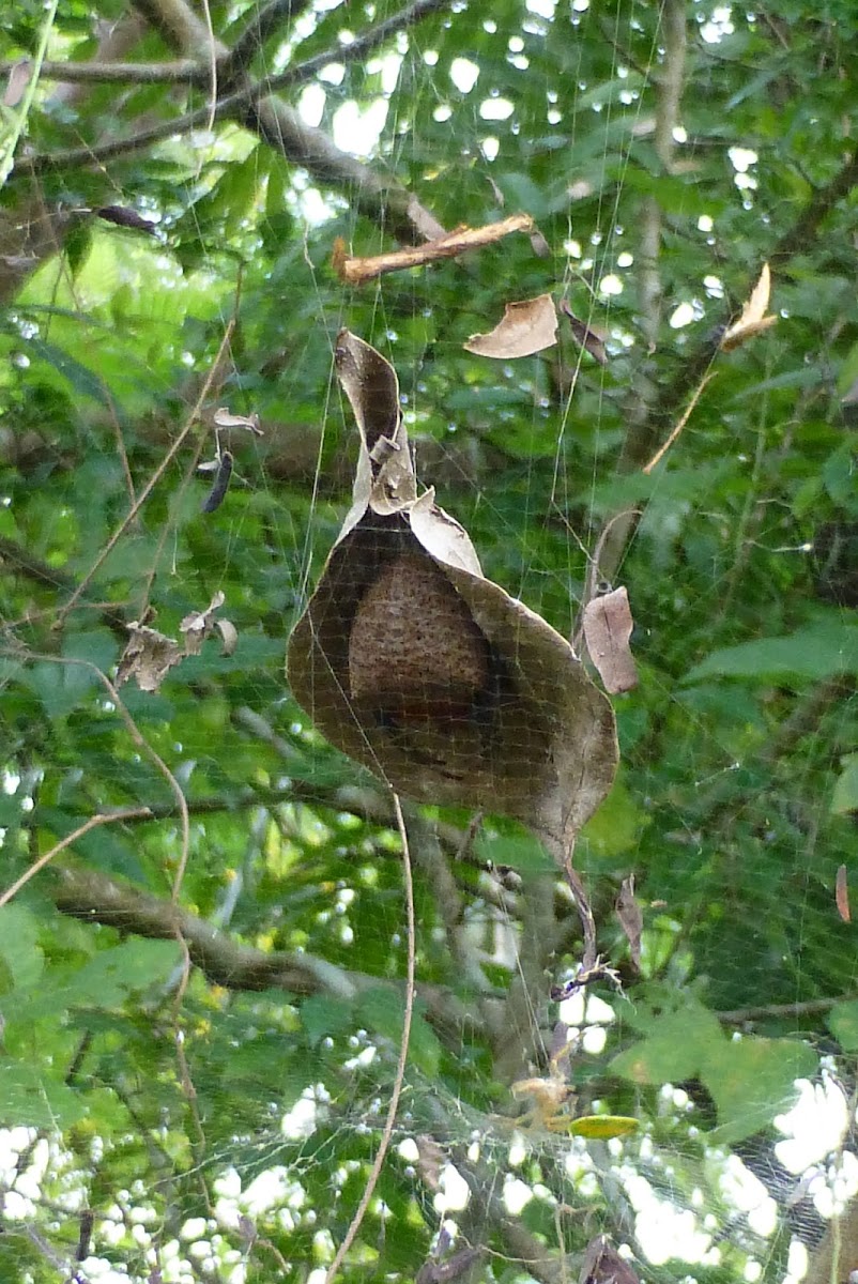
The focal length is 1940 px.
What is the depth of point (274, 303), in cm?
50.4
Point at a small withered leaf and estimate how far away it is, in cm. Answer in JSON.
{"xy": [612, 640], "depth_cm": 39.4}
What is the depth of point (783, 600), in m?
0.465
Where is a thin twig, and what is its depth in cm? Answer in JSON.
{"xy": [153, 476], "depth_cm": 50.1}
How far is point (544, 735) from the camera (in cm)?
36.8
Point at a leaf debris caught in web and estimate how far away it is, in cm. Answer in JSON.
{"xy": [424, 250], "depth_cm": 40.7}
